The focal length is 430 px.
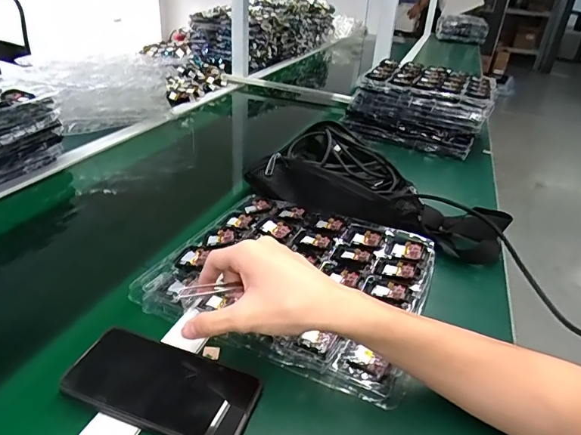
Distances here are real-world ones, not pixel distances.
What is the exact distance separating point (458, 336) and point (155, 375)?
26.4cm

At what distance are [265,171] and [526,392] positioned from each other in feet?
1.507

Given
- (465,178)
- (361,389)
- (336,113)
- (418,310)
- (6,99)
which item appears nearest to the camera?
(361,389)

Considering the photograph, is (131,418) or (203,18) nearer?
(131,418)

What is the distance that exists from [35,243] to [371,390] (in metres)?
0.635

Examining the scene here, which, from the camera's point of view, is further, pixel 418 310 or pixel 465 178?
pixel 465 178

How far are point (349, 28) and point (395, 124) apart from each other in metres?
1.675

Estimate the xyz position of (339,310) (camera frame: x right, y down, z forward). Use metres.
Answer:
(0.040, 0.076, 0.353)

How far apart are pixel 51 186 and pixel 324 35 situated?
5.997 feet

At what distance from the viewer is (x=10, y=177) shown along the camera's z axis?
2.339 ft

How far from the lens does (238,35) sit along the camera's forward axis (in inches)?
53.61

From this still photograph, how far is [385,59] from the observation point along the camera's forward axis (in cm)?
109.0

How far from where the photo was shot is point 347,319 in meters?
0.351

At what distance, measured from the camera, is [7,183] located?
28.11 inches

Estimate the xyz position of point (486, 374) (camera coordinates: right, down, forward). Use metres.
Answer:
(0.158, 0.127, 0.348)

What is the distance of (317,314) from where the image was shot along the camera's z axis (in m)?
0.351

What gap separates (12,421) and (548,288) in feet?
5.682

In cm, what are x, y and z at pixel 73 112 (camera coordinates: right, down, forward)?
(-45.2, -21.9, 89.4)

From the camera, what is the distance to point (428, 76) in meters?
0.996

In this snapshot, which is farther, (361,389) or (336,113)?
(336,113)

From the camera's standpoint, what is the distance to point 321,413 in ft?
1.258

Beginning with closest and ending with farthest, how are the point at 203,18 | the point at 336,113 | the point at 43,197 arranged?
the point at 43,197 → the point at 336,113 → the point at 203,18

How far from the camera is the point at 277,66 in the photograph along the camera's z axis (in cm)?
182.9
